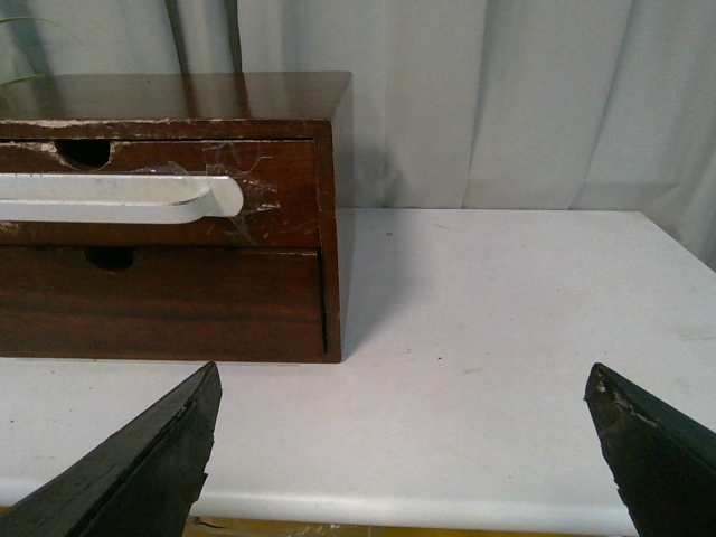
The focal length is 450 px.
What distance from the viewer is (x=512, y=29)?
52.0 centimetres

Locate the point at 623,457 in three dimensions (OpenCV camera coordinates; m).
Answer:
(0.053, 0.036, 0.087)

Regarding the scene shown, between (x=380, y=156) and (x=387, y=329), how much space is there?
281 mm

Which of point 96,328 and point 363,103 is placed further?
point 363,103

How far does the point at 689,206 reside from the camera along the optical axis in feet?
2.022

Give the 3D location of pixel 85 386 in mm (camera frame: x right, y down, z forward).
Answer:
(-235, 97, 380)

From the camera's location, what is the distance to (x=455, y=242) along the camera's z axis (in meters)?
0.598

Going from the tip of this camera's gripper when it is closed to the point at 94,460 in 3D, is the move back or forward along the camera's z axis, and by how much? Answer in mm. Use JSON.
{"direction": "back", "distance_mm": 31}

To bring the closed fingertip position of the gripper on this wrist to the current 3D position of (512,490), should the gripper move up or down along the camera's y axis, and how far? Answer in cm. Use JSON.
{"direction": "down", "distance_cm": 12.3}

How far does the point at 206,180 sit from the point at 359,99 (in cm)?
33.2

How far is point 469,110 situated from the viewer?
573 millimetres

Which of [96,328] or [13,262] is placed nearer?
[13,262]

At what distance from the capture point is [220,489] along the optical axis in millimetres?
301

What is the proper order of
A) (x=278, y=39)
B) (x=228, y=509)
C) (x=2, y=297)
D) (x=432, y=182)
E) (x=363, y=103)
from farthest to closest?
(x=432, y=182)
(x=363, y=103)
(x=278, y=39)
(x=2, y=297)
(x=228, y=509)

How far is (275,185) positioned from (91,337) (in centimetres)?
23.0

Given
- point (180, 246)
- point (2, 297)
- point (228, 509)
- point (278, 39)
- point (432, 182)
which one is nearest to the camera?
point (228, 509)

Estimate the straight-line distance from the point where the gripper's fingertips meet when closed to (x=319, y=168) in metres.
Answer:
0.226

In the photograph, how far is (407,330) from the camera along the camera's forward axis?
1.454 ft

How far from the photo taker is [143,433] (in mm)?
75

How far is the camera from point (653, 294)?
492mm

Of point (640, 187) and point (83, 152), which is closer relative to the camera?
point (83, 152)

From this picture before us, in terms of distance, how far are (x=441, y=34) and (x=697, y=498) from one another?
1.827 ft

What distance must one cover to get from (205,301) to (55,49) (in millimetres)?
430

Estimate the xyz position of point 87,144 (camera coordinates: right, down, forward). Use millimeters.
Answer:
(-190, -91, 311)

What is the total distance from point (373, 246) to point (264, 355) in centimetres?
24.8

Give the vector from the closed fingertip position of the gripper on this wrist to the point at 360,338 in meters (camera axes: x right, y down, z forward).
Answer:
(-0.005, 0.040, 0.332)

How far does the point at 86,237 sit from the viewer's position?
0.338 meters
